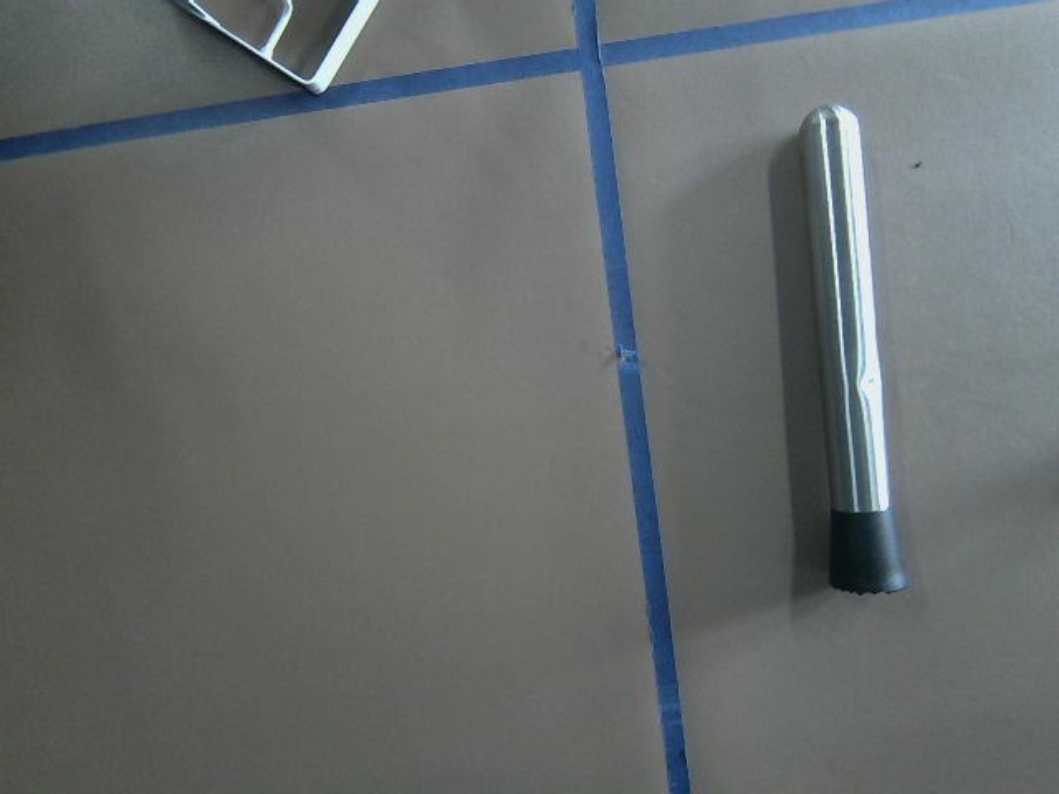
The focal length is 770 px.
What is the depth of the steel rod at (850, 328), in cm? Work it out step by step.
Real span ≈ 20.7 cm
Edges: (836, 105), (868, 592)
Apparent span = √((868 - 836)² + (592 - 105)²) = 488 px
Depth = focal length × real span / apparent span = 770 × 20.7 / 488 = 32.7 cm
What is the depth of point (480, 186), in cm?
34.8
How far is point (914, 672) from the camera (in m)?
0.355
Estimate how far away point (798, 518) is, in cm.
35.3
